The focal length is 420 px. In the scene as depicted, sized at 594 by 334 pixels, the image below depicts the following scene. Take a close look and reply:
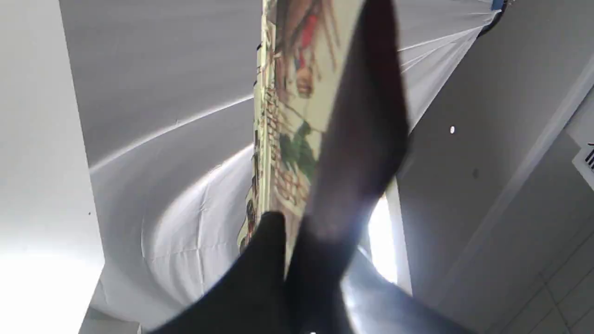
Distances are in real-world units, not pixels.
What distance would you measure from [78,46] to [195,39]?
0.352 meters

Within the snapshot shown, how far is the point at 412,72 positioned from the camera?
5.509 feet

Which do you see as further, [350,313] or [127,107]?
[127,107]

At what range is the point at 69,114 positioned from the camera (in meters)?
0.603

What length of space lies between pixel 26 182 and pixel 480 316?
5.005m

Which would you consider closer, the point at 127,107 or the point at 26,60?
the point at 26,60

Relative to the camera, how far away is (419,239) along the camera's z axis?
4713mm

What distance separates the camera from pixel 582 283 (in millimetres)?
3637

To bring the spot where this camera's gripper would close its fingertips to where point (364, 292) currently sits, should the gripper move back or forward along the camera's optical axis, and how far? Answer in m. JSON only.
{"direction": "back", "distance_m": 0.046}

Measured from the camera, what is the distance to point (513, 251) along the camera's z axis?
4029 mm

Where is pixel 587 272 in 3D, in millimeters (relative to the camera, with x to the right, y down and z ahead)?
(2532, 1116, 3590)

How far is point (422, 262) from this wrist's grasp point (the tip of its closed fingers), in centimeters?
503.0

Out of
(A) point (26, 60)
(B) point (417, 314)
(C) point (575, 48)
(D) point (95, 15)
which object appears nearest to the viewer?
(B) point (417, 314)

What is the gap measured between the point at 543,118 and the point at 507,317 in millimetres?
2301

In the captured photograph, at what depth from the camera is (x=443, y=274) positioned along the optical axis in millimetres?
4588

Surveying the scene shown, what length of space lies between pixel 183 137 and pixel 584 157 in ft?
10.751

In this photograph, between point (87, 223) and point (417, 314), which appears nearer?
point (417, 314)

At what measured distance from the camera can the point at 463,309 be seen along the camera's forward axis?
4599 millimetres

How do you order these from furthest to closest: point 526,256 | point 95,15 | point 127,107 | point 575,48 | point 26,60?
point 526,256
point 575,48
point 127,107
point 95,15
point 26,60

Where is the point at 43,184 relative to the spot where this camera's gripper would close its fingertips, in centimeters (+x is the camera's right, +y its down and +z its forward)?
(-32.5, 2.5, 42.7)

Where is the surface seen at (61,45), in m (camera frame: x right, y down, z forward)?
(-0.304, -0.128, 0.554)

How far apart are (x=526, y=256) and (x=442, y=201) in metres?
0.898

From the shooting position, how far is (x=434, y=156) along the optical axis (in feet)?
14.765

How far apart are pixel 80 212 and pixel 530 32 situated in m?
3.518

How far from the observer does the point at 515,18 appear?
3330 mm

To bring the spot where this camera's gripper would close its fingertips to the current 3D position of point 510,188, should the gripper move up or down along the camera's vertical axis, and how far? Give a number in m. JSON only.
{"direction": "down", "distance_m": 0.375}

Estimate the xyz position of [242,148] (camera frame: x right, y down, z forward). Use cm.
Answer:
(-21.6, 2.6, 180.4)
